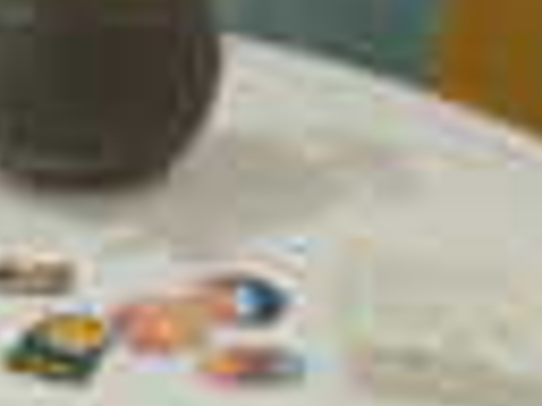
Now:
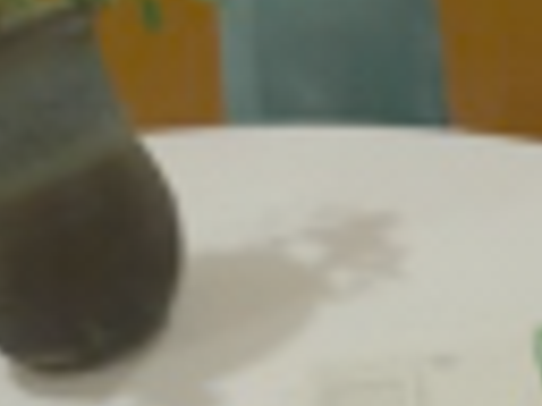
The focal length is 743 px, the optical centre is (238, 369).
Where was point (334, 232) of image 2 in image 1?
[344, 146]
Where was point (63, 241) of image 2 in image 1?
[121, 38]
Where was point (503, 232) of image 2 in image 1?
[514, 196]
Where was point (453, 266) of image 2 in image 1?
[469, 207]
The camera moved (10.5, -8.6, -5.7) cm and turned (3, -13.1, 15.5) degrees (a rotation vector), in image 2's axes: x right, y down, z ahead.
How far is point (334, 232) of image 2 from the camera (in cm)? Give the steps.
In image 1: (344, 146)
Lens distortion: too large to triangulate
Depth by eye: about 72.9 cm
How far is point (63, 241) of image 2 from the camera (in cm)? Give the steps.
In image 1: (121, 38)
Lens distortion: too large to triangulate
Depth by eye: about 53.4 cm
